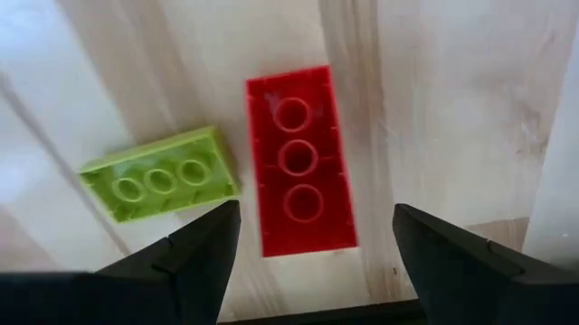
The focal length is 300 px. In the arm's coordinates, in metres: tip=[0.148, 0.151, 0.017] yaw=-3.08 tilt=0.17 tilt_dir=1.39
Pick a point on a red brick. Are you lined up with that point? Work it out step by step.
Red brick: pixel (298, 162)
Spot straight below the gripper: (319, 213)
Error right in the picture ≈ -0.009 m
Error up in the picture ≈ 0.019 m
Picture right, in the arm's axes = (cos(yaw), sin(yaw)) = (cos(-3.08), sin(-3.08)) = (-0.998, -0.062)
Picture up, in the arm's axes = (-sin(yaw), cos(yaw)) = (0.062, -0.998)
Move = error right × picture right + error up × picture up = -0.009 × (-0.998, -0.062) + 0.019 × (0.062, -0.998) = (0.010, -0.018) m
New position = tip + move = (0.148, 0.151) + (0.010, -0.018) = (0.158, 0.133) m
Length of the move = √(0.010² + (-0.018)²) = 0.021 m
Lined up (within 0.02 m)? 0.021 ≥ 0.02, so no
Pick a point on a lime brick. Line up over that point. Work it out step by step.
Lime brick: pixel (162, 171)
Spot straight below the gripper: (319, 213)
Error right in the picture ≈ -0.069 m
Error up in the picture ≈ 0.001 m
Picture right, in the arm's axes = (cos(yaw), sin(yaw)) = (cos(-3.08), sin(-3.08)) = (-0.998, -0.062)
Picture up, in the arm's axes = (-sin(yaw), cos(yaw)) = (0.062, -0.998)
Move = error right × picture right + error up × picture up = -0.069 × (-0.998, -0.062) + 0.001 × (0.062, -0.998) = (0.069, 0.003) m
New position = tip + move = (0.148, 0.151) + (0.069, 0.003) = (0.217, 0.154) m
Length of the move = √(0.069² + 0.003²) = 0.069 m
Lined up to begin with (within 0.02 m)? 0.069 ≥ 0.02, so no
